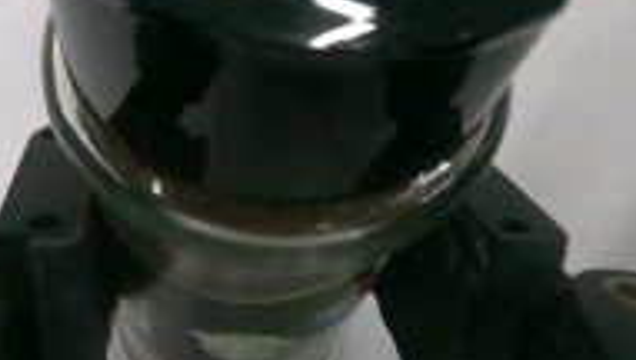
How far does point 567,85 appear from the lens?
0.18 metres

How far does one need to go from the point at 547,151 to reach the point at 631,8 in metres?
0.05

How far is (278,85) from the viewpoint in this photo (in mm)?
40

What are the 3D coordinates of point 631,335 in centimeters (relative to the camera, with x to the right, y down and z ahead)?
(2.1, 1.1, 5.2)

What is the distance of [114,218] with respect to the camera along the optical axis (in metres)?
0.06

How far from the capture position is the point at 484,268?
65mm

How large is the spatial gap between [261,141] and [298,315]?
0.03 metres

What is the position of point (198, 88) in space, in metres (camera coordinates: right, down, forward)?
(-0.007, -0.005, 0.041)

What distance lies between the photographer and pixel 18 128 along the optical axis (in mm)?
148

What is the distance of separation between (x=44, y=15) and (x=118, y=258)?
0.12 m

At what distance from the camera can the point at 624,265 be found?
0.504 feet

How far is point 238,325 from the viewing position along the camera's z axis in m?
0.07

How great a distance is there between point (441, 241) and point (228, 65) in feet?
0.13

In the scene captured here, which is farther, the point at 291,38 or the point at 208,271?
the point at 208,271

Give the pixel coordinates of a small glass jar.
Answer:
[248,348]

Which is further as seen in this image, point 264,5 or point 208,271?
point 208,271

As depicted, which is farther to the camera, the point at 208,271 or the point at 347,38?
the point at 208,271

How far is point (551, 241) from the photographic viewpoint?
0.217 ft
